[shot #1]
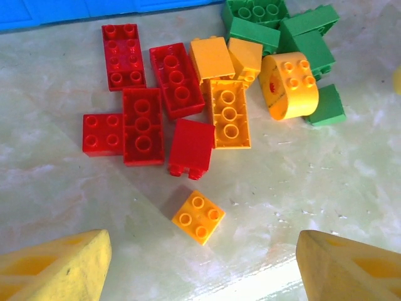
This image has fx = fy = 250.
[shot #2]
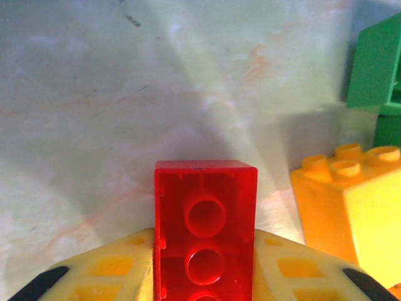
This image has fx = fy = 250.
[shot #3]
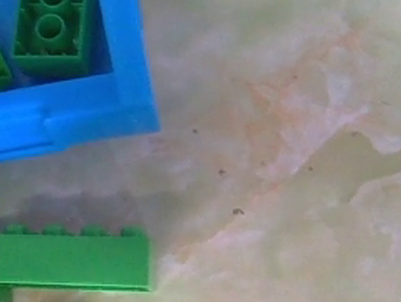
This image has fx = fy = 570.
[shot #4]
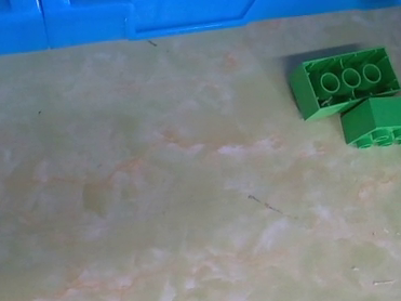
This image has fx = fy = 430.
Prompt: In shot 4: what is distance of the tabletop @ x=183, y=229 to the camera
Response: 235 millimeters

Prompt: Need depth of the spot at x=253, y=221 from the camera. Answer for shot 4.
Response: 246 millimeters

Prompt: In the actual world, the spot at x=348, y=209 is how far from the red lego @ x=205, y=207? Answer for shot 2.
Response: 44 millimeters

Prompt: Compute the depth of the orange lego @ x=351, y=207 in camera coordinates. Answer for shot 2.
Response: 75 millimeters

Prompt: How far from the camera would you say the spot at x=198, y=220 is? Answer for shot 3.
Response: 250 millimeters

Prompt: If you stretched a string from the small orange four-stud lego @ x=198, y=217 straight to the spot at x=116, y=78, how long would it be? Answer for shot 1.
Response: 135 millimeters

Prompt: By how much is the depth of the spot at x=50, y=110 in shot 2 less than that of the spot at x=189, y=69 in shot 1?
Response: 134 millimeters

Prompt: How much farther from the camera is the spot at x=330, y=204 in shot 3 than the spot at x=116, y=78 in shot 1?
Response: 43 millimeters

